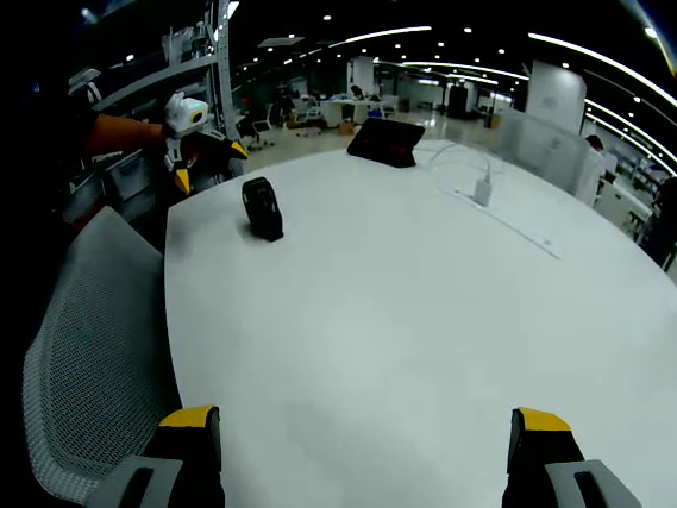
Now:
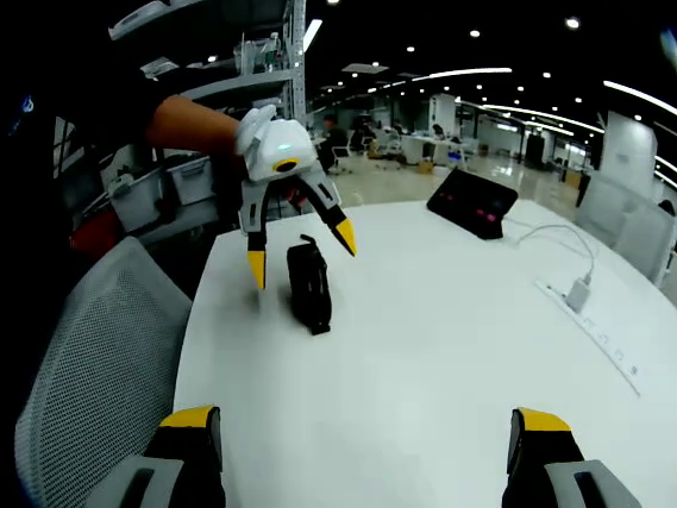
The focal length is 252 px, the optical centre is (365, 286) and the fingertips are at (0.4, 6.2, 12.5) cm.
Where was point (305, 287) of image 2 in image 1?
[261, 205]
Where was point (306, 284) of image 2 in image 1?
[262, 203]
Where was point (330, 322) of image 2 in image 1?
[283, 230]
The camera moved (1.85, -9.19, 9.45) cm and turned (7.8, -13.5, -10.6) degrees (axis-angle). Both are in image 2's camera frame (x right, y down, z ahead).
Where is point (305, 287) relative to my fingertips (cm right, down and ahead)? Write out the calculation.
Match in image 1: (261, 205)
Lens distortion: too large to triangulate
Depth ≈ 29.7 cm
Right of the camera ≈ -7.3 cm
Down from the camera ≈ 0.1 cm
Offset = (right, down, depth) − fingertips = (-7.3, 0.1, 29.7) − (0.4, 6.2, 12.5) = (-7.7, -6.1, 17.2) cm
Between the fingers? no
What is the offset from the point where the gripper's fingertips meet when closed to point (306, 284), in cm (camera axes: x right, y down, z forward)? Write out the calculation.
Match in image 1: (262, 203)
Lens distortion: too large to triangulate
Depth ≈ 29.7 cm
Right of the camera ≈ -7.1 cm
Down from the camera ≈ -0.2 cm
Offset = (right, down, depth) − fingertips = (-7.1, -0.2, 29.7) − (0.4, 6.2, 12.5) = (-7.5, -6.4, 17.2) cm
Between the fingers? no
